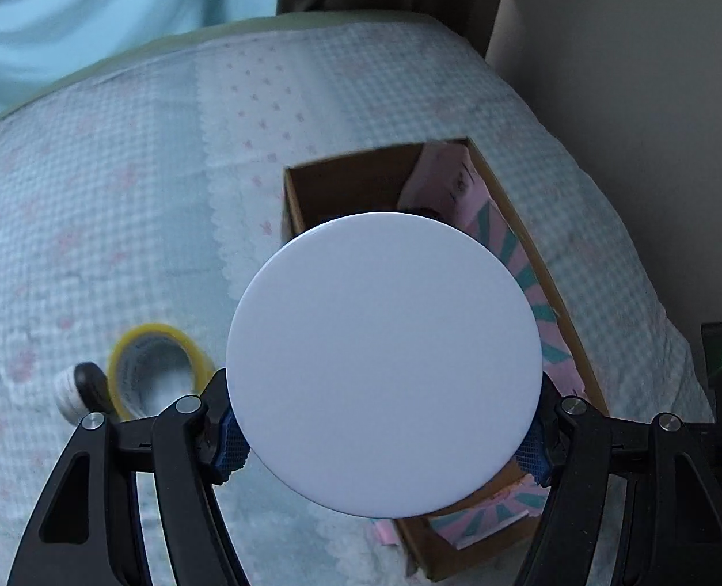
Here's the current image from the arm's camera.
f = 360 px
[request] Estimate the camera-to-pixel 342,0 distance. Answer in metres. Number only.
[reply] 0.529
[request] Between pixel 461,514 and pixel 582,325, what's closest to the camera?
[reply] pixel 461,514
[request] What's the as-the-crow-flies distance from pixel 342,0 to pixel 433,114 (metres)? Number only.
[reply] 0.378
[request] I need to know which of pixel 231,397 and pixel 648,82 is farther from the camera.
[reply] pixel 648,82
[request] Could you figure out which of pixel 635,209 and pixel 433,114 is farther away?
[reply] pixel 635,209
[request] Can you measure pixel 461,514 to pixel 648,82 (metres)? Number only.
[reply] 0.676
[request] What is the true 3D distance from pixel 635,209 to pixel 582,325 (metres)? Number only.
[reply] 0.364
